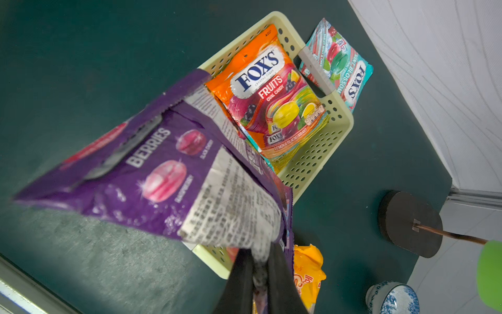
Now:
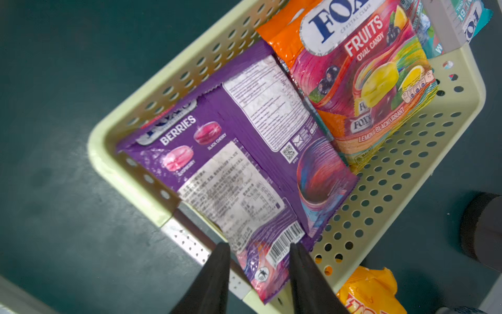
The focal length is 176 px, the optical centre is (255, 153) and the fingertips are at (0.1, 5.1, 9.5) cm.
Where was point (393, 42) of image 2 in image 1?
[291, 89]
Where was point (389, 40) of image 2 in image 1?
[287, 89]
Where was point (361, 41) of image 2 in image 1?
[268, 90]
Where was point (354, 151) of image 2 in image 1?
[273, 156]
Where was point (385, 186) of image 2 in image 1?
[297, 180]
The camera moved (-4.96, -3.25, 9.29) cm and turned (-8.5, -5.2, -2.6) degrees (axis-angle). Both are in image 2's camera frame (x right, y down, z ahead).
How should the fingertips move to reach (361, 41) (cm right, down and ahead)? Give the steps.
Same point in image 1: (268, 90)
Lens distortion: small
With the camera's turn undone = (268, 90) rotated by (8.5, 5.2, 2.6) degrees = (289, 59)
Shift in x = 289 − 361 = -72 px
Pixels from centre = 289 − 255 = 34 px
Depth = (focal length × move right − pixels from centre × move ahead) ÷ shift = (176 × (-4.96) − 34 × 9.29) ÷ (-72) = (-872.96 − 315.86) ÷ (-72) = -1188.82 ÷ (-72) = 16.5 cm
Right of the camera ≈ 9.8 cm
Down from the camera ≈ -9.8 cm
Offset = (right, down, depth) − fingertips = (9.8, -9.8, 16.5) − (0.1, 5.1, 9.5) = (9.7, -14.9, 7.0) cm
Would closing now pinch that exact spot? no
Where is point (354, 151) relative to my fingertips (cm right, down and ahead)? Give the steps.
Same point in image 1: (273, 156)
Lens distortion: small
With the camera's turn undone = (273, 156) rotated by (8.5, 5.2, 2.6) degrees = (290, 131)
Shift in x = 290 − 354 = -64 px
Pixels from centre = 290 − 255 = 35 px
Depth = (focal length × move right − pixels from centre × move ahead) ÷ shift = (176 × (-4.96) − 35 × 9.29) ÷ (-64) = (-872.96 − 325.15) ÷ (-64) = -1198.11 ÷ (-64) = 18.7 cm
Right of the camera = (x − centre x) × depth ÷ focal length = (354 − 255) × 18.7 ÷ 176 = 10.5 cm
Down from the camera = (y − centre y) × depth ÷ focal length = (151 − 153) × 18.7 ÷ 176 = -0.2 cm
Offset = (right, down, depth) − fingertips = (10.5, -0.2, 18.7) − (0.1, 5.1, 9.5) = (10.4, -5.3, 9.2) cm
Would closing now pinch that exact spot? no
